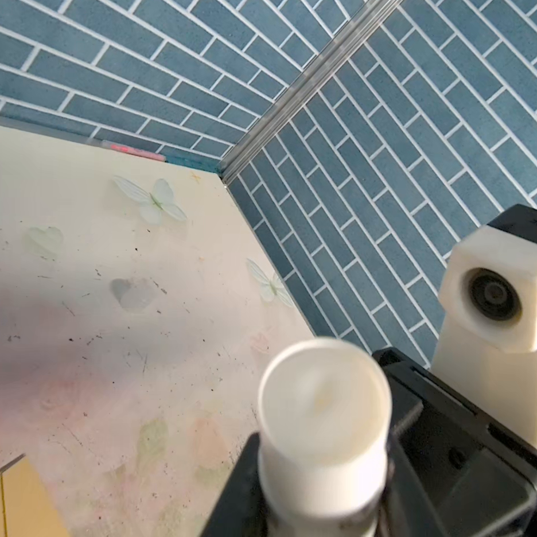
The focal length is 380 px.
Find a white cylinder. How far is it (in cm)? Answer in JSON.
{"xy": [338, 404], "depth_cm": 6.8}
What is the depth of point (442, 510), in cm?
12.2
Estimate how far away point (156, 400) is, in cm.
38.8
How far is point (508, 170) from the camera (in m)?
0.63
